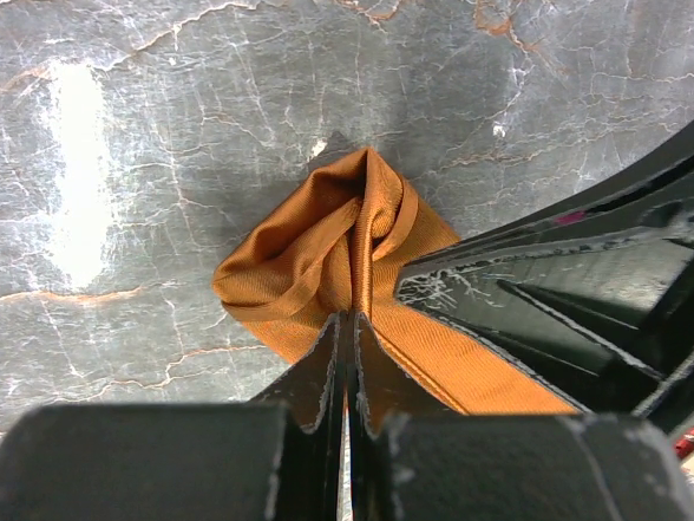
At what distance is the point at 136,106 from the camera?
0.489 feet

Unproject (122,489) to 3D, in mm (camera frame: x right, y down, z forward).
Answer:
(-15, 15, 31)

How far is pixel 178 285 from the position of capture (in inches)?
6.85

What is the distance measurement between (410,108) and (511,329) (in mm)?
90

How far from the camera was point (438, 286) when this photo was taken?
0.146m

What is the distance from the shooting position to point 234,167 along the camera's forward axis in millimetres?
165

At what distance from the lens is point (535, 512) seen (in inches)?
1.16

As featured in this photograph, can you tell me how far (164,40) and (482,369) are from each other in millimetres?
174

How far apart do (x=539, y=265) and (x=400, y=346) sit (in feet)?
0.240

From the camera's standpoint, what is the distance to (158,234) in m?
0.165

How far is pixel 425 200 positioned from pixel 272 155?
66mm

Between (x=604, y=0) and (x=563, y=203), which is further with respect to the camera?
(x=604, y=0)

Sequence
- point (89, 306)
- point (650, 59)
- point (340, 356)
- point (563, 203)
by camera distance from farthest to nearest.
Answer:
point (650, 59), point (89, 306), point (563, 203), point (340, 356)

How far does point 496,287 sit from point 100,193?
132mm

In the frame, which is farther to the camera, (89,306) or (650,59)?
(650,59)

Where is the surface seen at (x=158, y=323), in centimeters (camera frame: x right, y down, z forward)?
(-7.2, 2.4, 17.7)

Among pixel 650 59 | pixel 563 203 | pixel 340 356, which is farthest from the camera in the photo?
pixel 650 59

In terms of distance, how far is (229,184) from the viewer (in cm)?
16.7

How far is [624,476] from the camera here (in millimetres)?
31

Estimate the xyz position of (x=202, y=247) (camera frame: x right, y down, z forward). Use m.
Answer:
(-0.053, -0.005, 0.172)

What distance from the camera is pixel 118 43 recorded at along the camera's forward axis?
141mm

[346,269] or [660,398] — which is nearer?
[660,398]

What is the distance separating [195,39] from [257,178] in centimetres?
4.9
